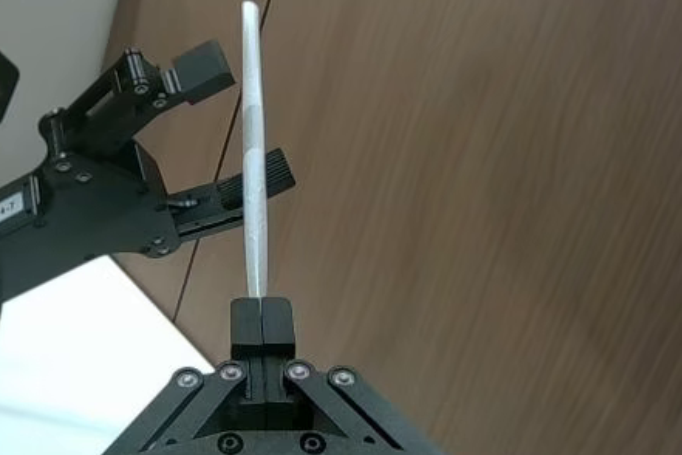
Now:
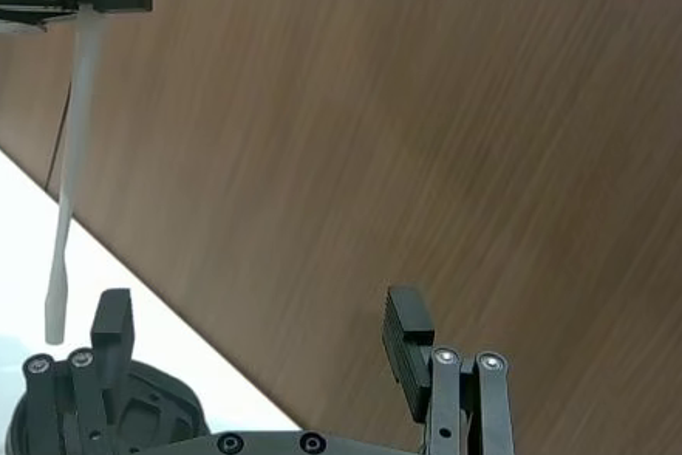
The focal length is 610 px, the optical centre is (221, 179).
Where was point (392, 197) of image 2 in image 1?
[528, 352]
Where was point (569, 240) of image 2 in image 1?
out of view
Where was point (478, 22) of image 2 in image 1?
[612, 180]
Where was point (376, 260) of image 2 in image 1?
[514, 418]
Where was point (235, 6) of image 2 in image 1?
[361, 156]
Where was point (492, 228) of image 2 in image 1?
[645, 394]
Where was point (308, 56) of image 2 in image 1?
[434, 206]
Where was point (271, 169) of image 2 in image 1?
[398, 314]
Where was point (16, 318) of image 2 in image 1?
hidden
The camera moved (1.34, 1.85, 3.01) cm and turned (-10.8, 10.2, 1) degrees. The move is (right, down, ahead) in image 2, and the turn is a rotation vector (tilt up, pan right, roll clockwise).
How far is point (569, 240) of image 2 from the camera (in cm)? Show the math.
Same point in image 1: out of view, so can't triangulate
Depth ≈ 32.4 cm
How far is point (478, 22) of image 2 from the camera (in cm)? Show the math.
Same point in image 1: (612, 180)
Lens distortion: small
With the camera's turn undone = (612, 180) rotated by (10.8, -10.2, -1) degrees = (477, 63)
Disparity in y = 63 - 22 = 41 px
Pixels from centre = 63 - 179 = -116 px
Depth = (focal length · move down - pixels from centre · move ahead) / disparity = (610 · 1.85 - (-116) · 3.01) / 41 = (1128.5 - (-349.16)) / 41 = 1477.66 / 41 = 36.0 cm
